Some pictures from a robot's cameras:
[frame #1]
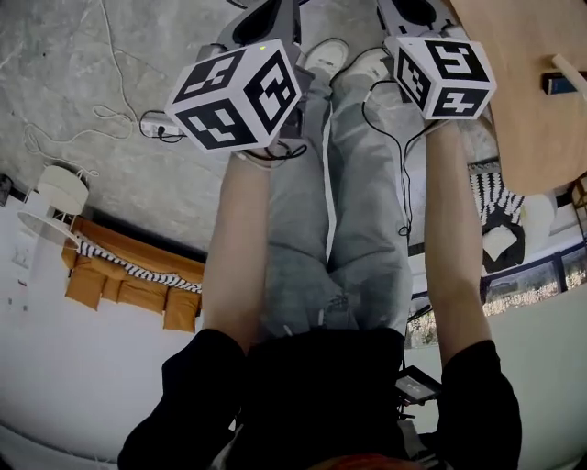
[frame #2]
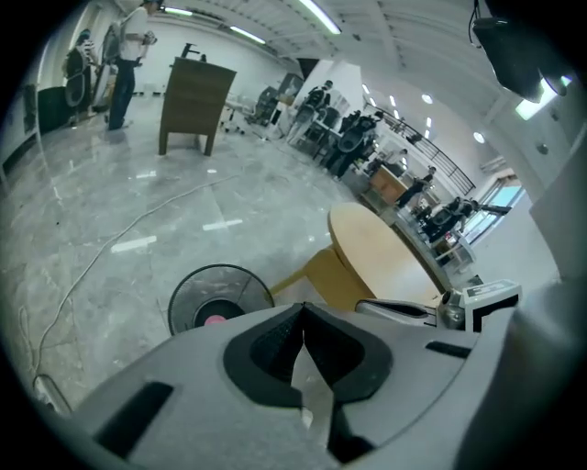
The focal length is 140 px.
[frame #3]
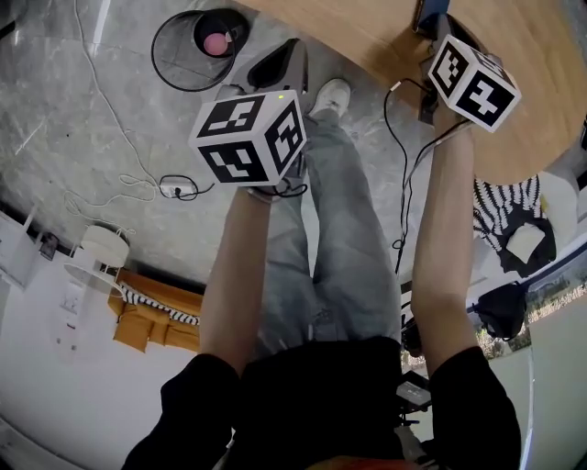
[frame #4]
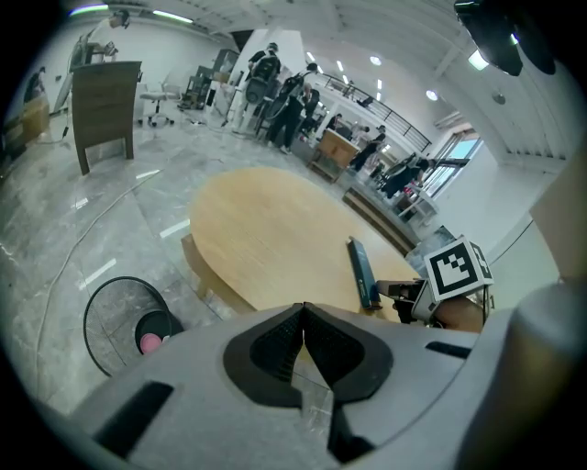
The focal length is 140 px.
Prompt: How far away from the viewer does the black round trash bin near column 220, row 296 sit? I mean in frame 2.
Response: 47 cm

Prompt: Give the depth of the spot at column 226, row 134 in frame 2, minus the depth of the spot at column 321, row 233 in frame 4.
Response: 126 cm

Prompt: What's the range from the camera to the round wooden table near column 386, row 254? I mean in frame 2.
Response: 38 cm

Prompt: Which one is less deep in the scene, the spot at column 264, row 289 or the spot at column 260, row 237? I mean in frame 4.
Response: The spot at column 264, row 289

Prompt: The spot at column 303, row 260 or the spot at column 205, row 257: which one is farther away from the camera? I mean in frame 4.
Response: The spot at column 303, row 260

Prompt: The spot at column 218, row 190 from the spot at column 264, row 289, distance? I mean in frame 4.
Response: 22 cm

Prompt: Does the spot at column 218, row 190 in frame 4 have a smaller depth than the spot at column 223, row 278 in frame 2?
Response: Yes

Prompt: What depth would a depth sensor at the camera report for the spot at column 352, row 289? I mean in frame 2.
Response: 27 cm

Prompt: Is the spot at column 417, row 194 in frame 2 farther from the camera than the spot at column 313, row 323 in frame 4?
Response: Yes

